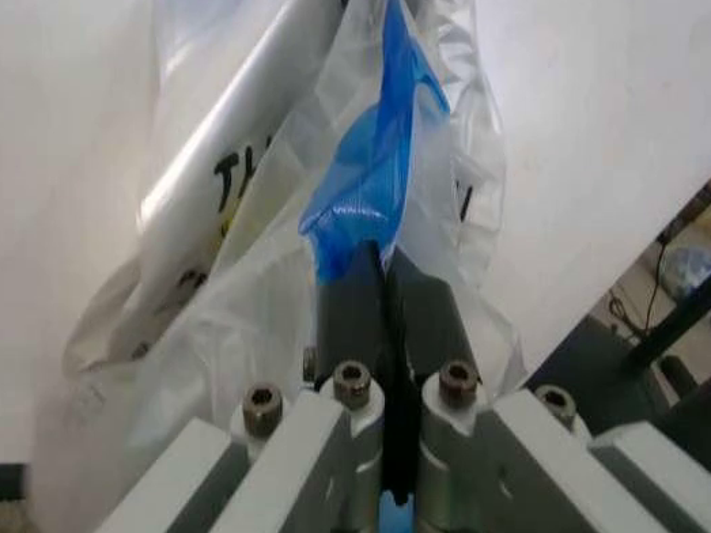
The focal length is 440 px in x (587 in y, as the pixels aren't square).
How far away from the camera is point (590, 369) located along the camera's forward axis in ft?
3.973

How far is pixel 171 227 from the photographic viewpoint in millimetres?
238

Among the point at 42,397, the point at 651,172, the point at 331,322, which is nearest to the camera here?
the point at 331,322

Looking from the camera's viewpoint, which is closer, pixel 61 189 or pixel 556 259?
pixel 61 189

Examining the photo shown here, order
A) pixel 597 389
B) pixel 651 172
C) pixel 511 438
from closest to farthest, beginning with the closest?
pixel 511 438 < pixel 651 172 < pixel 597 389

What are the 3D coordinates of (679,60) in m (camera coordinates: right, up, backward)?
(0.307, 0.147, -0.430)

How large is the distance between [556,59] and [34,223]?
431 mm

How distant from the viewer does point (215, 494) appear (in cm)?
7.1

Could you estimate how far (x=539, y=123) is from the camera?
41.9 cm

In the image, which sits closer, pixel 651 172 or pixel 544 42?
pixel 544 42

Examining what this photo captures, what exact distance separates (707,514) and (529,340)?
0.629 m

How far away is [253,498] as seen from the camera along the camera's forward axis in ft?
0.207

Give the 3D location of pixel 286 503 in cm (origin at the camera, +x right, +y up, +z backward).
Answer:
(-1.0, -2.5, -6.2)

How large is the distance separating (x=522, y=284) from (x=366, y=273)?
0.488 m

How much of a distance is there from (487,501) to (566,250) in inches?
20.86

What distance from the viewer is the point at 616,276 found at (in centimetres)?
62.3

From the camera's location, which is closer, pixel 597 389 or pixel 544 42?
pixel 544 42

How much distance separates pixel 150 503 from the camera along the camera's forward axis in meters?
0.065

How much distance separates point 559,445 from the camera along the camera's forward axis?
6.8cm

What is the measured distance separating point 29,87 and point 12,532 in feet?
1.309

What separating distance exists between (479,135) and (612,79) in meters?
0.171

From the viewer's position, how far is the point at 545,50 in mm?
375

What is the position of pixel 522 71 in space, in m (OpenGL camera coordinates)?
(0.142, 0.124, -0.380)
